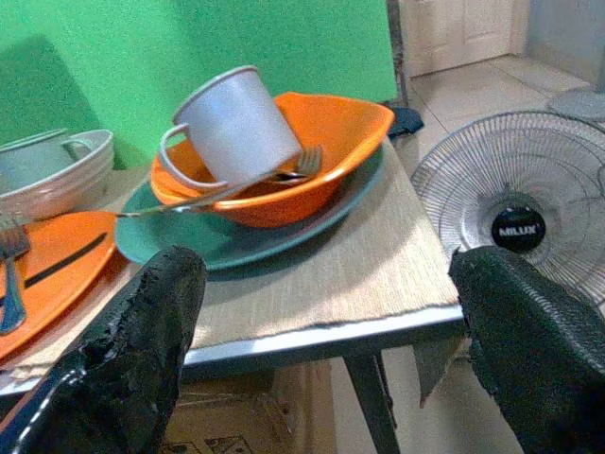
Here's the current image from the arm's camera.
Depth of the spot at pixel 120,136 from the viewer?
50.0 centimetres
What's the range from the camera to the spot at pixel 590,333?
6.2 centimetres
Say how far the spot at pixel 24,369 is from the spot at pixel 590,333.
28.0 centimetres
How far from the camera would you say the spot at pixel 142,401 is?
6.4 centimetres
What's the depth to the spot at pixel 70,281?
29.7 centimetres
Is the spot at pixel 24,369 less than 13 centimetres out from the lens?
no
